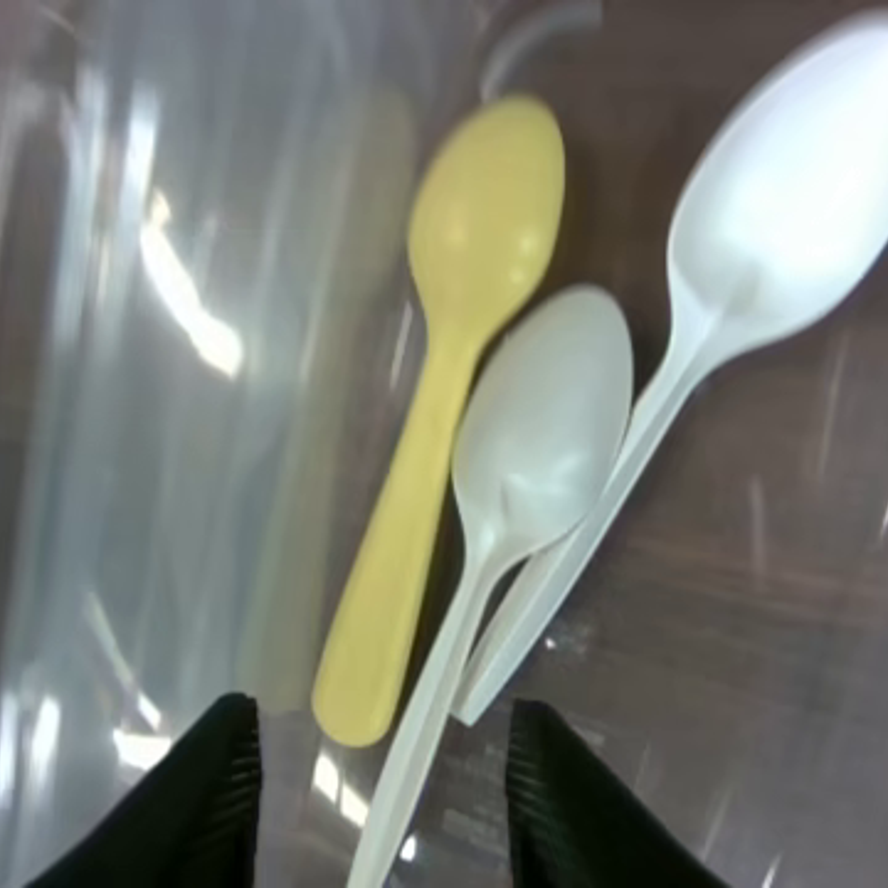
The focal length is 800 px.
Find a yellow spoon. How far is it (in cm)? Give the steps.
Location: (484, 213)
Opposite edges: (319, 722), (526, 99)
Apparent size = √((526 - 319)² + (722 - 99)²) = 656 px
Actual size ≈ 16.2 cm
Depth = focal length · actual size / apparent size = 800 · 16.2 / 656 = 19.8 cm
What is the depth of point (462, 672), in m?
0.197
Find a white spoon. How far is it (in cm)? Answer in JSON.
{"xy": [810, 171], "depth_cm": 15.5}
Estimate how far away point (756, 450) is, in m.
0.175
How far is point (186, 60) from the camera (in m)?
0.216
